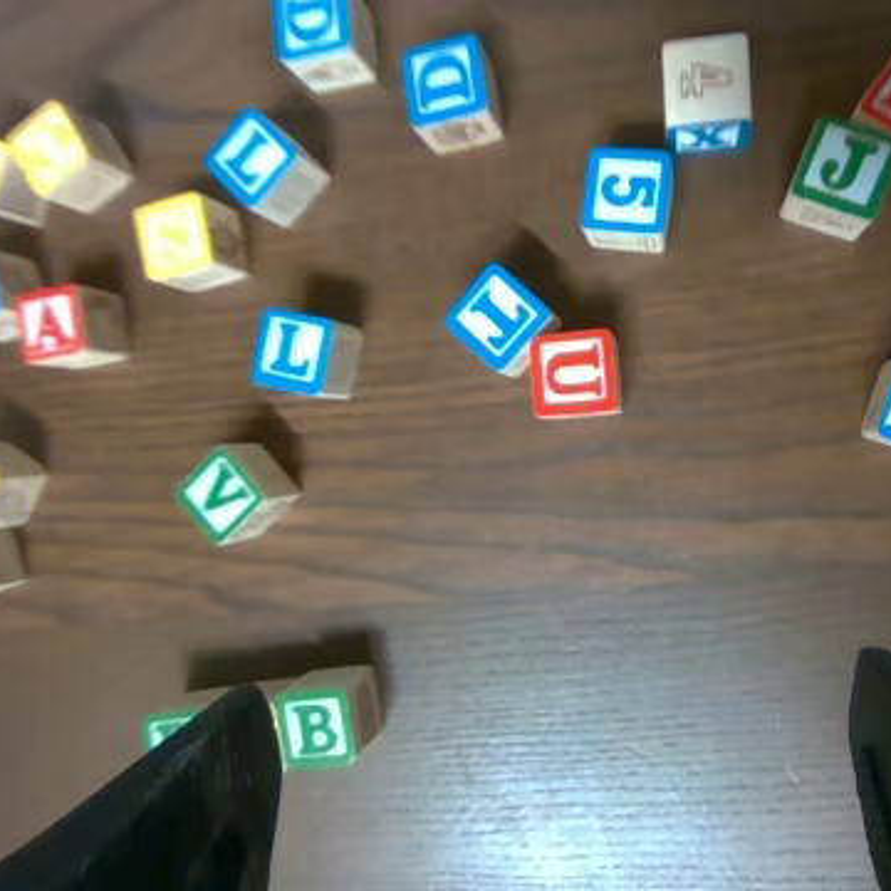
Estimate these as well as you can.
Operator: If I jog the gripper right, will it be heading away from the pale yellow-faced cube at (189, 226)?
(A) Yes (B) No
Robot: A
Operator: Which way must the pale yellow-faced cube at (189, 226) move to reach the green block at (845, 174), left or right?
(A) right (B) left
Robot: A
